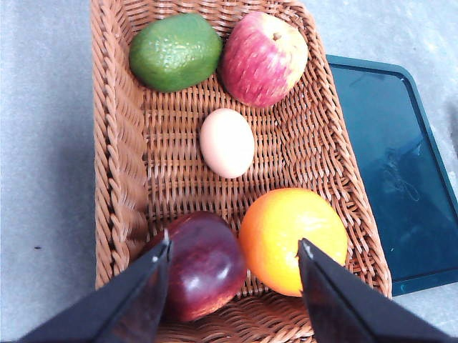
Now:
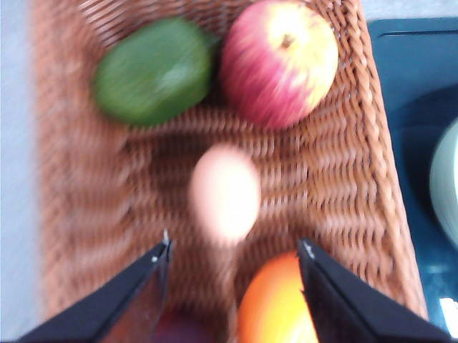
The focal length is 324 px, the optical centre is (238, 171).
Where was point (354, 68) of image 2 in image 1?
[315, 68]
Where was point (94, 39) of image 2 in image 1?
[126, 23]
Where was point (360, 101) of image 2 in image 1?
[320, 88]
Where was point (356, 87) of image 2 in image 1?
[316, 80]
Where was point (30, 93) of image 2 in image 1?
[55, 62]
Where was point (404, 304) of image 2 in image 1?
[362, 222]
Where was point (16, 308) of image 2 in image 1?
[26, 239]
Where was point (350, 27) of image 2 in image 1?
[311, 42]
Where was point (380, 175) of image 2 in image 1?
[338, 135]
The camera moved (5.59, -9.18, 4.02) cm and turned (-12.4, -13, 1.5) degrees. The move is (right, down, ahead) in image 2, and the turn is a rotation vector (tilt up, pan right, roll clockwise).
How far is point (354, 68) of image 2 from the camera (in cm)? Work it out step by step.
Same point in image 1: (315, 68)
Lens distortion: small
With the camera's turn undone = (315, 68) rotated by (12.4, 13, -1.5) degrees = (408, -34)
Shift in y = -34 - 68 = -102 px
Pixels from centre = -34 - 171 = -205 px
Depth = (focal length · move down - pixels from centre · move ahead) / shift = (324 · (-9.18) - (-205) · 4.02) / (-102) = (-2974.32 - (-824.1)) / (-102) = -2150.22 / (-102) = 21.1 cm
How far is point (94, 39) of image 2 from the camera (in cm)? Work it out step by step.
Same point in image 1: (126, 23)
Lens distortion: small
With the camera's turn undone = (126, 23) rotated by (12.4, 13, -1.5) degrees = (190, -59)
Shift in y = -59 - 39 = -98 px
Pixels from centre = -59 - 171 = -230 px
Depth = (focal length · move down - pixels from centre · move ahead) / shift = (324 · (-9.18) - (-230) · 4.02) / (-98) = (-2974.32 - (-924.6)) / (-98) = -2049.72 / (-98) = 20.9 cm
